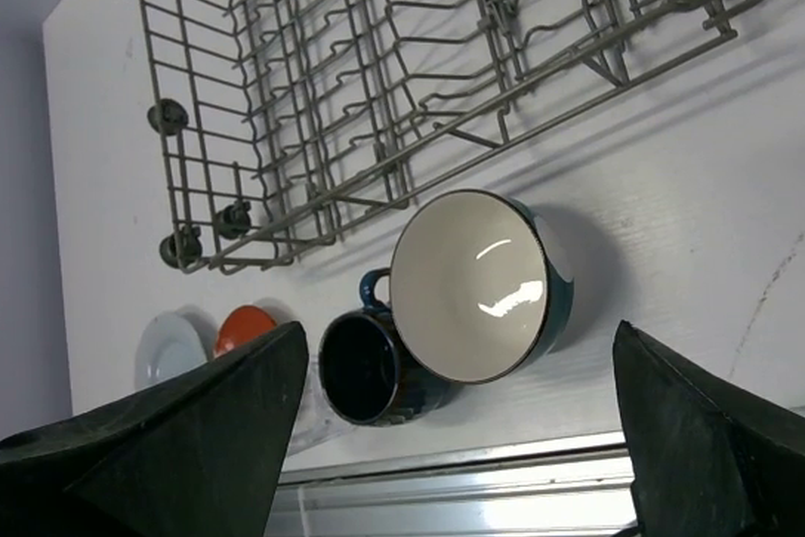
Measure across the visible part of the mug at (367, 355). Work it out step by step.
Actual span ≈ 8.0 cm
Edge pixels: (346, 314), (403, 421)
Span in the image = √((403 - 346)² + (421 - 314)²) = 121 px
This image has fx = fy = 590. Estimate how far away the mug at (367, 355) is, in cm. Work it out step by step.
Depth = focal length · actual span / span in the image = 590 · 8.0 / 121 = 39.0 cm
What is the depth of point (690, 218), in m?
0.324
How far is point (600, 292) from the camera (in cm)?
35.3
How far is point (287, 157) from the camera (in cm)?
51.4
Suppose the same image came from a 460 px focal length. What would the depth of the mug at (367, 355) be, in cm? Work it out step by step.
Depth = focal length · actual span / span in the image = 460 · 8.0 / 121 = 30.4 cm
